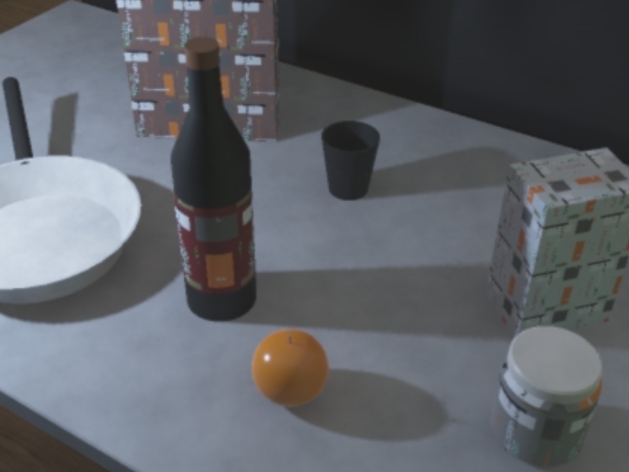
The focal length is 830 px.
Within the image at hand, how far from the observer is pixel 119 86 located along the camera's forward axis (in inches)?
49.20

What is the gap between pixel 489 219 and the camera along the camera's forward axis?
3.314 feet

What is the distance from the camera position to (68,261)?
0.936m

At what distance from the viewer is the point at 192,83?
2.365ft

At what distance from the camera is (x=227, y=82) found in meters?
1.079

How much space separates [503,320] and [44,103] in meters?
0.739

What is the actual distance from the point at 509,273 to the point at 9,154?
2.223 ft

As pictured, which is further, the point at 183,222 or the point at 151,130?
the point at 151,130

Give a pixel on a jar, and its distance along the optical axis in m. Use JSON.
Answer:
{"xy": [546, 395], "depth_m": 0.685}

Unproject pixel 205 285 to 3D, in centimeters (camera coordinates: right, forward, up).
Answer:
(-11.0, 84.1, -5.0)

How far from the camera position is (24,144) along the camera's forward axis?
3.407 ft

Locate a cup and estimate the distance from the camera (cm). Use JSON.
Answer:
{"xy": [349, 165], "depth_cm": 99.1}

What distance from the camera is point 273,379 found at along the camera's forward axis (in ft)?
2.461

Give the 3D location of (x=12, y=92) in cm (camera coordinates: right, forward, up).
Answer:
(-40.4, 109.7, 19.2)

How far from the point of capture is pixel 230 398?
79.5 centimetres

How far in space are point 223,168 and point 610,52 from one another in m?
0.582

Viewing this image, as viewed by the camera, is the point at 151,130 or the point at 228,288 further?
the point at 151,130

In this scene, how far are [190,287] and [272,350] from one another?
14.2cm
